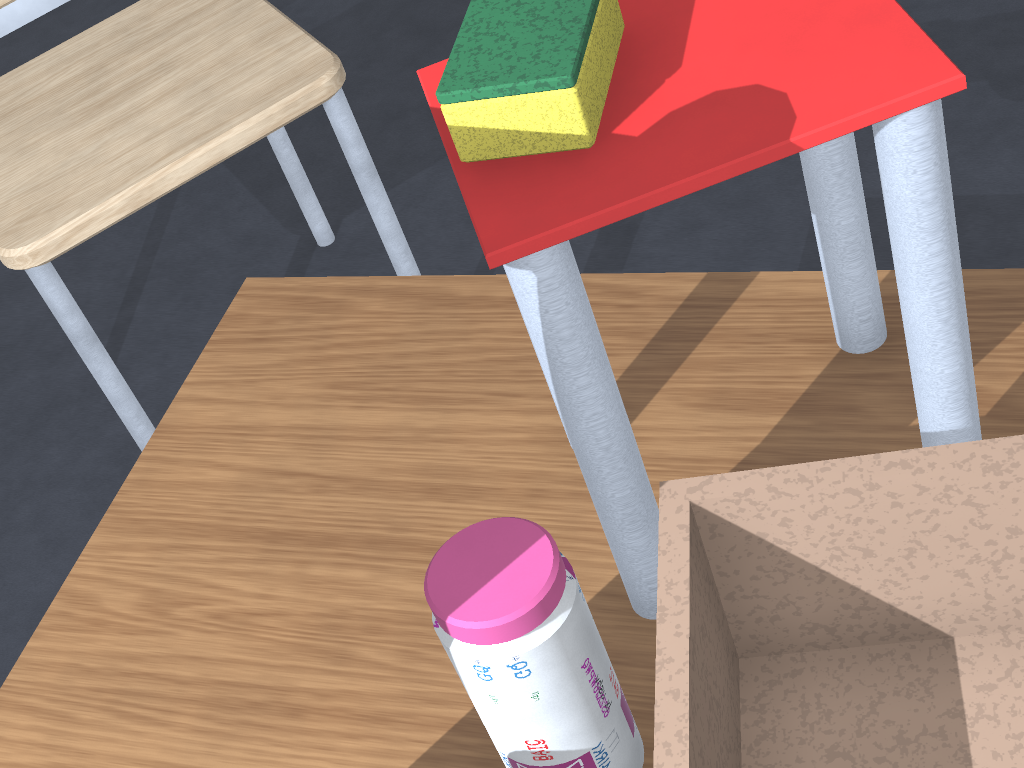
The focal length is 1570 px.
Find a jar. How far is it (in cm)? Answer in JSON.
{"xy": [529, 649], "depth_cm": 63.3}
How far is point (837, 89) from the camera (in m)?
0.64
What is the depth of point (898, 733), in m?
0.70
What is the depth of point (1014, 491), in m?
0.66
